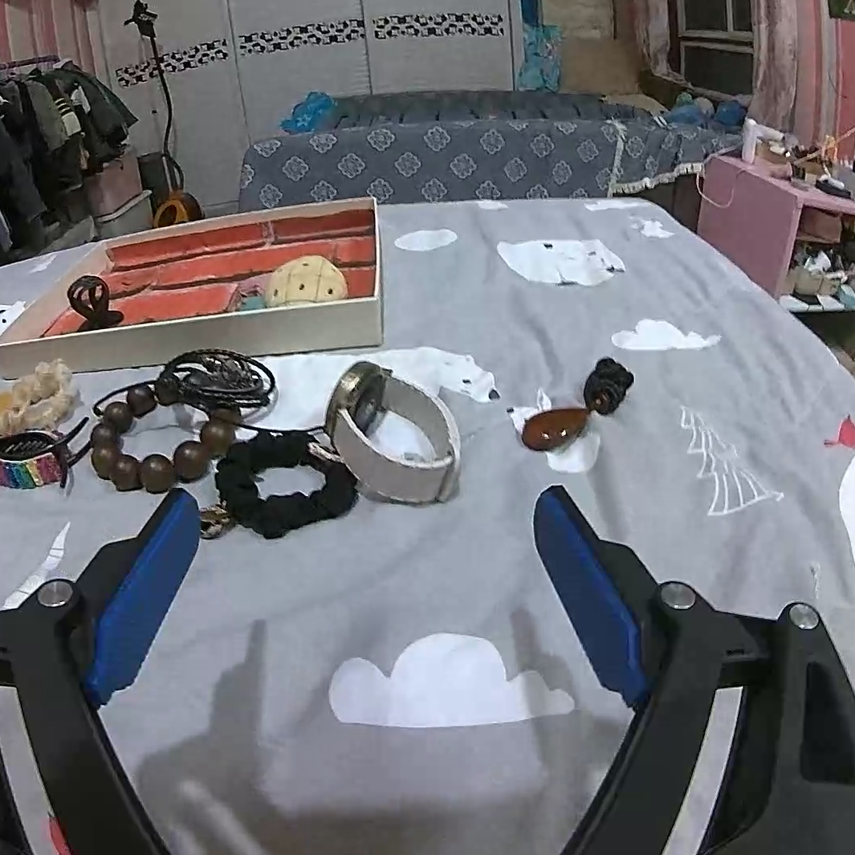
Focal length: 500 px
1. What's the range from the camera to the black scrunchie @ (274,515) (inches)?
around 8.1 in
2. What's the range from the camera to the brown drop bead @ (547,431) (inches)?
around 9.1 in
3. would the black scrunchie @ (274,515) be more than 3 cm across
yes
